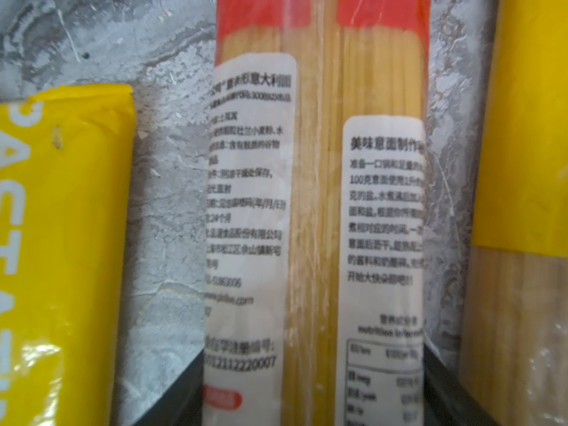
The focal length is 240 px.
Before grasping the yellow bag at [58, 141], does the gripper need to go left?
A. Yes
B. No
A
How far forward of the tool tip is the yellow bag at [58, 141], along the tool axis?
22 millimeters
